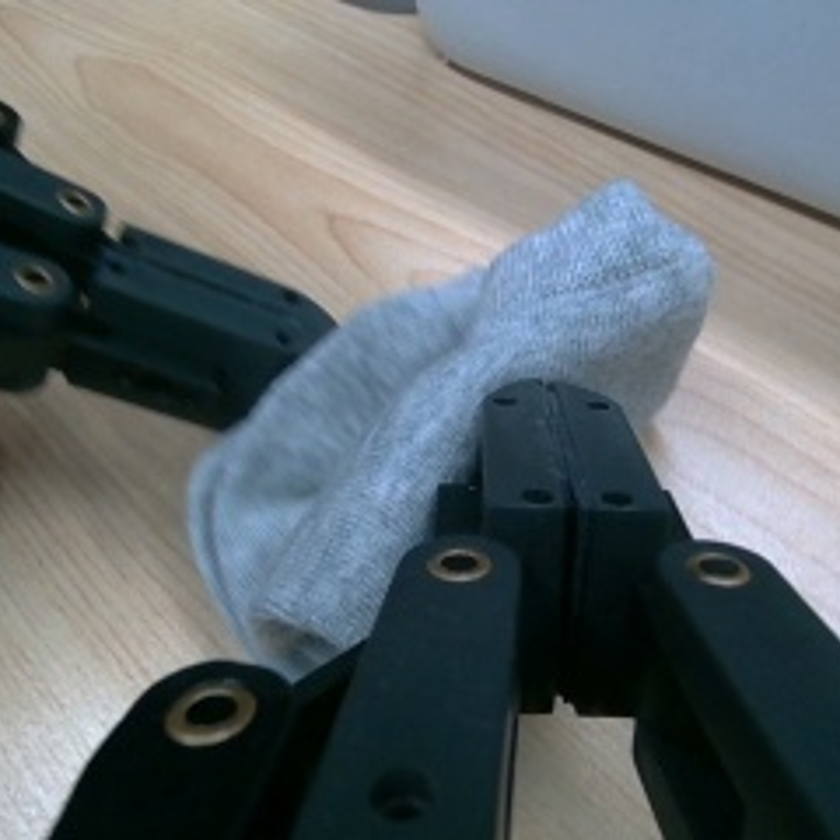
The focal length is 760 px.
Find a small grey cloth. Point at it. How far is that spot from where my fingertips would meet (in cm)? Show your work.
Where the fingertips would meet: at (541, 478), depth ≈ 11.2 cm
Small grey cloth: at (579, 313), depth ≈ 9.1 cm
Ahead = object depth - fingertip depth = 9.1 - 11.2 = -2.1 cm
Right of the fingertips ≈ 0.3 cm
Down from the fingertips ≈ -2.1 cm
Straight-line distance = √(ahead² + right² + down²) = √((-2.1)² + 0.3² + (-2.1)²) = 3.0 cm
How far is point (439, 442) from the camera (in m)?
0.088
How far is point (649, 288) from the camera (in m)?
0.093
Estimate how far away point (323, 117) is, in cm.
21.6
